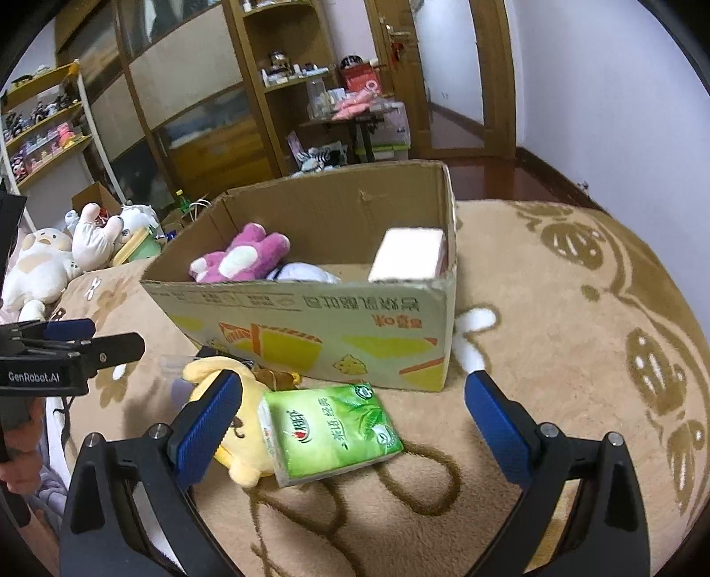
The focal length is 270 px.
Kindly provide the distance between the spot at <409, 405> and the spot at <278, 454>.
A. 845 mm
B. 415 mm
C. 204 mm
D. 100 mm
D

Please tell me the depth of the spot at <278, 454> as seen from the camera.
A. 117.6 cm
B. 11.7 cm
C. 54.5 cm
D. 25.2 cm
B

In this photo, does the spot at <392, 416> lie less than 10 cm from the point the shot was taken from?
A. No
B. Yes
A

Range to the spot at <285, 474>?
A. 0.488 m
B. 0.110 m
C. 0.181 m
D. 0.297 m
B

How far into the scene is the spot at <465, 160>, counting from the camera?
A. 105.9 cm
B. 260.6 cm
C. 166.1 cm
C

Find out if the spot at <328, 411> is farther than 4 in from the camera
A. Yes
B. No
A

